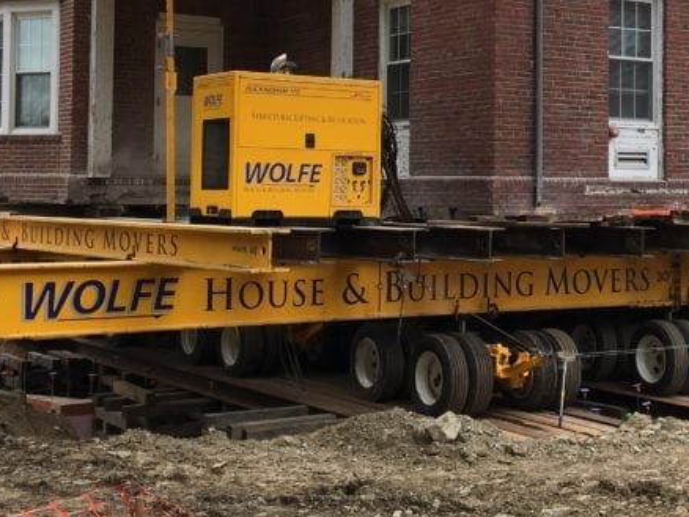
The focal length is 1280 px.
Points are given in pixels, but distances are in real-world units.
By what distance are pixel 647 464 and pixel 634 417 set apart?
2.60 m

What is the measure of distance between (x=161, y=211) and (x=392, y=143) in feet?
17.2

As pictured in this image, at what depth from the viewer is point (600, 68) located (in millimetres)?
15365

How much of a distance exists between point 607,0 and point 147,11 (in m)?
7.30

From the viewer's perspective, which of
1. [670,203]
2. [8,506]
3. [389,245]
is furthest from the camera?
[670,203]

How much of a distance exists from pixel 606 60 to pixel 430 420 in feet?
23.0

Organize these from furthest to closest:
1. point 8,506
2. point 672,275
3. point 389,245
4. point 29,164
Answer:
point 29,164, point 672,275, point 389,245, point 8,506

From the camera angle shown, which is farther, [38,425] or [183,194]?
[183,194]

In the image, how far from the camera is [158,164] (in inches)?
758

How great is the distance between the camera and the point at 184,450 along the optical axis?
9.85 meters

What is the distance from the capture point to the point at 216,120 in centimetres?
1146

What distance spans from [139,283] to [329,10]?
8.87 m

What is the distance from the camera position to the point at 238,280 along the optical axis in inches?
430

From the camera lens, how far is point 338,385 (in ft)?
44.5

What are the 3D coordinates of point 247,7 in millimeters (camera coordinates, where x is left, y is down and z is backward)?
(1504, -3911, -19905)

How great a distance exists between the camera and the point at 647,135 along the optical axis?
15.8 m

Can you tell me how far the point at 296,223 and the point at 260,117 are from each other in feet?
3.48

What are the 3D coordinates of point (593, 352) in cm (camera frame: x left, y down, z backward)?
(-258, 98, -1320)

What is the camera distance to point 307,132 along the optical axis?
450 inches

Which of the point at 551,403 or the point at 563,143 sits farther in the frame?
the point at 563,143

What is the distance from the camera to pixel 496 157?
1465cm

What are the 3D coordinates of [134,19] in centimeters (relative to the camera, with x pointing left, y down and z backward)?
(310, -356, -1923)
